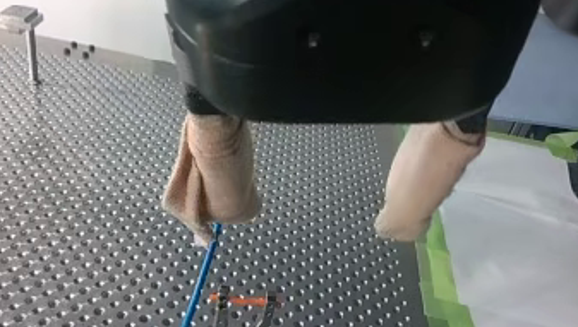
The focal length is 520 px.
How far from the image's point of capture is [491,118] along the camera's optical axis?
937 millimetres

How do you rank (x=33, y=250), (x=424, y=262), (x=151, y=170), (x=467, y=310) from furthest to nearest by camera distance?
(x=151, y=170), (x=424, y=262), (x=467, y=310), (x=33, y=250)

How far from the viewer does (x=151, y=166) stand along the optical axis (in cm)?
65.2

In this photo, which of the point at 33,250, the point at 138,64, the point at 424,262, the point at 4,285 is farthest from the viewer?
the point at 138,64

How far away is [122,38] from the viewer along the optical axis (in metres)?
1.312

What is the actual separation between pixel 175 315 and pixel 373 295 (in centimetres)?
20.3

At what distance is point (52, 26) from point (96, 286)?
3.275 ft

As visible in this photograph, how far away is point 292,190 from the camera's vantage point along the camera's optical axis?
0.668m

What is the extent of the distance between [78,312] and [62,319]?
1.3cm

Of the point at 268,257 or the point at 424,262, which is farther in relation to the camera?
the point at 424,262

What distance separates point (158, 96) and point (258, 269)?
0.376m

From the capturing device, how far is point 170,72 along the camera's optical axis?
0.875 metres

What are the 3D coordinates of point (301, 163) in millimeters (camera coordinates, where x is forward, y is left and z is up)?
(725, -17, 0)

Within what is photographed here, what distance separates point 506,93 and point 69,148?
2.537 ft

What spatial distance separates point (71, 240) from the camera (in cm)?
52.6

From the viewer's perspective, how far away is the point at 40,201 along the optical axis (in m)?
0.564

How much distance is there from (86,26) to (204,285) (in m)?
1.000

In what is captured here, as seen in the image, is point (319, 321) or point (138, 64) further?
point (138, 64)

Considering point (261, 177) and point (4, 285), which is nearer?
point (4, 285)

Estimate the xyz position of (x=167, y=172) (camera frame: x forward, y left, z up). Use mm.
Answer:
(649, 151, -11)

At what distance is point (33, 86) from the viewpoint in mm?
753

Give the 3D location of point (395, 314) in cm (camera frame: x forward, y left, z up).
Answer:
(52.7, -10.8, -15.3)

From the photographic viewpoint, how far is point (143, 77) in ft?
2.759
